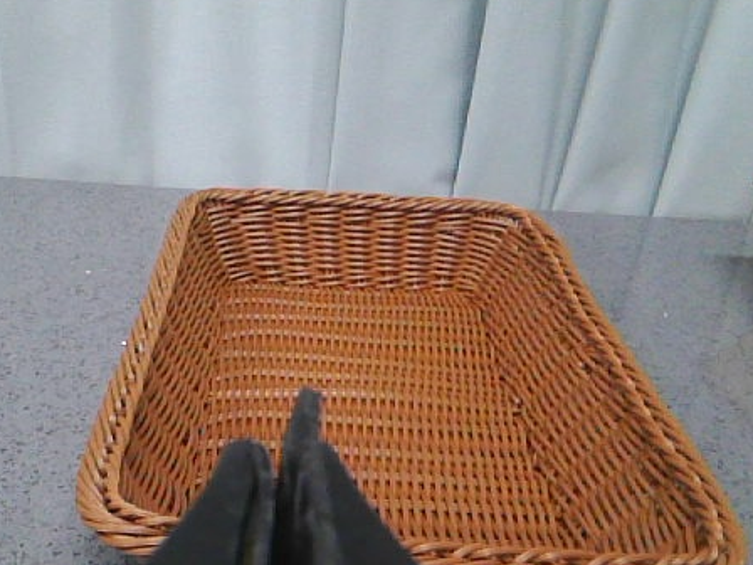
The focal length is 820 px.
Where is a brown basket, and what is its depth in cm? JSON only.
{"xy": [496, 422], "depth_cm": 43.9}
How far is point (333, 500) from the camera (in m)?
0.091
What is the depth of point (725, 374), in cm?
52.0
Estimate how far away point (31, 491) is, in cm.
38.7
